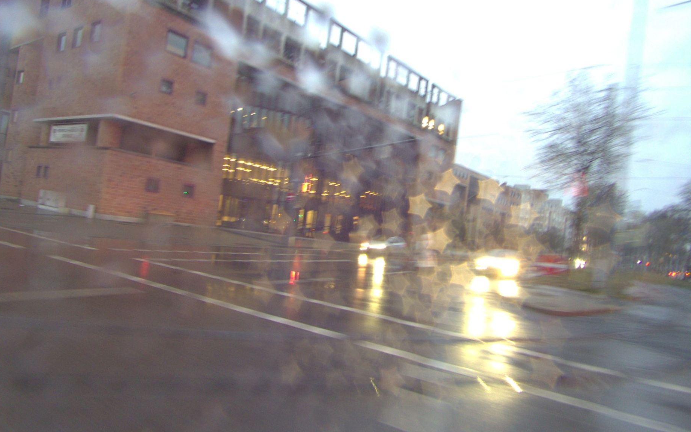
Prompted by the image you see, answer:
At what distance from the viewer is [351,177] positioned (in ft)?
110

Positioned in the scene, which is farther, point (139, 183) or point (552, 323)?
point (139, 183)

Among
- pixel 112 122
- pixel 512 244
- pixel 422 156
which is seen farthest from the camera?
pixel 422 156

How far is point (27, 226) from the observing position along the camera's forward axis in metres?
16.0

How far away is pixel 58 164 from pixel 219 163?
11297 millimetres

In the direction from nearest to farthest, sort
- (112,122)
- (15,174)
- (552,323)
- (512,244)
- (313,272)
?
(552,323) < (512,244) < (313,272) < (112,122) < (15,174)

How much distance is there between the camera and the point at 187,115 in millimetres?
26647

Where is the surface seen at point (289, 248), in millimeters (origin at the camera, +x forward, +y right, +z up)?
(23129, -3487, -1951)

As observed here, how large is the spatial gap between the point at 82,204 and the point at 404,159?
2923 cm

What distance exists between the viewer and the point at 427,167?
46.3m

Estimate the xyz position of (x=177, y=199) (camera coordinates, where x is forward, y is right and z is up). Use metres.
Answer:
(26.45, -11.99, 1.14)

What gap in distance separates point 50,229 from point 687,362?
69.4 feet

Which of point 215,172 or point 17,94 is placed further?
point 17,94

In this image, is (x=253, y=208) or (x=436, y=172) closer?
(x=253, y=208)

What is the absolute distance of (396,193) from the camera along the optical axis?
39061 mm

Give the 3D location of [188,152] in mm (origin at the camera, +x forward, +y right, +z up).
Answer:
(29140, -12305, 4754)

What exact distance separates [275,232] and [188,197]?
23.0 feet

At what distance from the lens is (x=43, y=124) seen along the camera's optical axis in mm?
28686

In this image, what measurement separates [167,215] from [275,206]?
328 inches

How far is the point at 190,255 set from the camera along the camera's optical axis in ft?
89.1

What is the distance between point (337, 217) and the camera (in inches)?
1297

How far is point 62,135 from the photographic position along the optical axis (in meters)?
27.4

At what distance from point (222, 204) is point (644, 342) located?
88.7 ft
